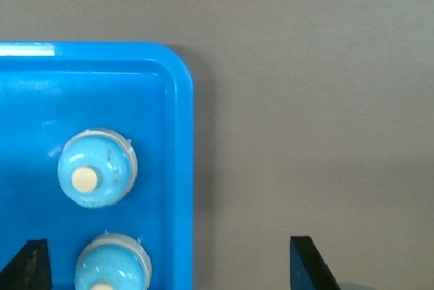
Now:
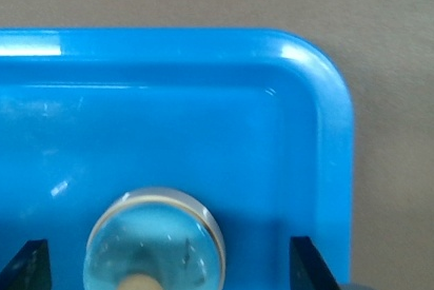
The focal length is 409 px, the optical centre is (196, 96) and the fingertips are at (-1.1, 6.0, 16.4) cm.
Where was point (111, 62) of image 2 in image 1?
[70, 60]
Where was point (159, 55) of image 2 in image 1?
[95, 56]
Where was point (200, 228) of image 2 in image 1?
[119, 146]
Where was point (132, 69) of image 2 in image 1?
[83, 63]
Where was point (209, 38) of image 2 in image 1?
[120, 47]
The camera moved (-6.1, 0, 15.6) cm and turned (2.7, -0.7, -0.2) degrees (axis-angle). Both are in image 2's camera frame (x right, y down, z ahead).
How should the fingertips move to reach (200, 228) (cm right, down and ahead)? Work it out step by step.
Match in image 1: (119, 146)
Lens distortion: small
With the camera's turn undone = (119, 146) rotated by (-2.7, 0.7, 0.2) degrees = (123, 165)
Parallax in x = 123 - 200 = -77 px
Pixels from centre = 123 - 196 = -73 px
Depth = (focal length · move right - pixels from centre · move ahead) / parallax = (409 · (-6.1) - (-73) · 15.6) / (-77) = (-2494.9 - (-1138.8)) / (-77) = -1356.1 / (-77) = 17.6 cm
Right of the camera = (x - centre x) · depth / focal length = (200 - 196) · 17.6 / 409 = 0.2 cm
Down from the camera = (y - centre y) · depth / focal length = (228 - 96) · 17.6 / 409 = 5.7 cm
Offset = (right, down, depth) - fingertips = (0.2, 5.7, 17.6) - (-1.1, 6.0, 16.4) = (1.3, -0.3, 1.2) cm
Is that point where the fingertips would close? maybe
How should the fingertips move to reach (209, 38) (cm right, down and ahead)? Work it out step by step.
Match in image 1: (120, 47)
Lens distortion: small
With the camera's turn undone = (120, 47) rotated by (-2.7, 0.7, 0.2) degrees = (126, 66)
Parallax in x = 126 - 209 = -83 px
Pixels from centre = 126 - 196 = -70 px
Depth = (focal length · move right - pixels from centre · move ahead) / parallax = (409 · (-6.1) - (-70) · 15.6) / (-83) = (-2494.9 - (-1092)) / (-83) = -1402.9 / (-83) = 16.9 cm
Right of the camera = (x - centre x) · depth / focal length = (209 - 196) · 16.9 / 409 = 0.5 cm
Down from the camera = (y - centre y) · depth / focal length = (38 - 96) · 16.9 / 409 = -2.4 cm
Offset = (right, down, depth) - fingertips = (0.5, -2.4, 16.9) - (-1.1, 6.0, 16.4) = (1.6, -8.4, 0.5) cm
Is that point where the fingertips would close? no
